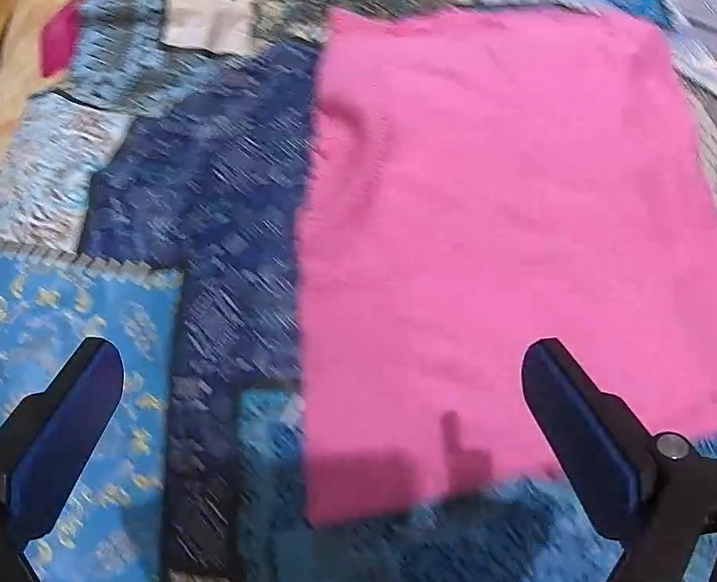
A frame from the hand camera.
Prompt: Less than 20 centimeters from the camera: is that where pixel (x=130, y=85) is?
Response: no

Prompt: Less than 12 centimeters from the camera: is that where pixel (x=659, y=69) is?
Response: no

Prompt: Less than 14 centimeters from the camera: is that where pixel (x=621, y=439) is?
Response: yes

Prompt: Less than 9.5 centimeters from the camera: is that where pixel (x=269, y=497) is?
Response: no

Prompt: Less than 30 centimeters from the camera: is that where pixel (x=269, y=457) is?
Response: yes

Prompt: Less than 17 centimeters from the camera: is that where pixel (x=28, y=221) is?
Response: no

